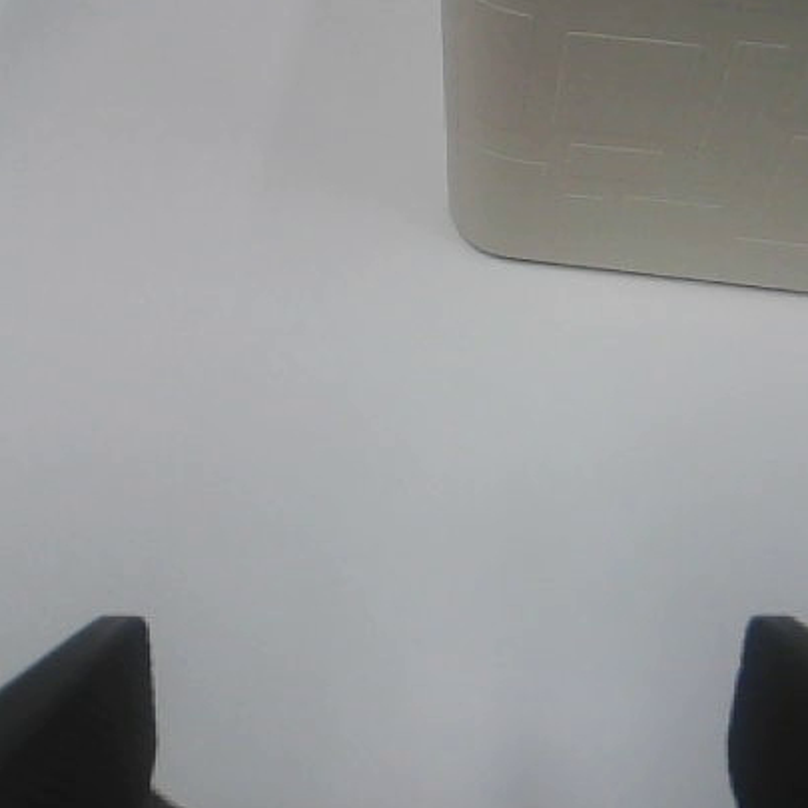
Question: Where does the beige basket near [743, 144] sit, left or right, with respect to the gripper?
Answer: Right for the beige basket near [743, 144].

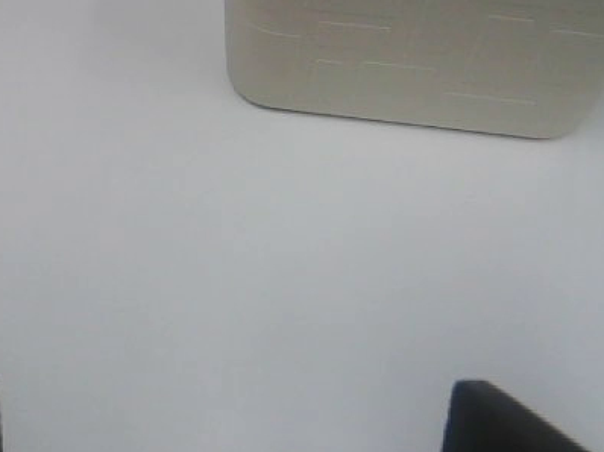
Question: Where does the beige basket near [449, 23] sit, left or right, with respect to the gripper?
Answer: Right for the beige basket near [449, 23].

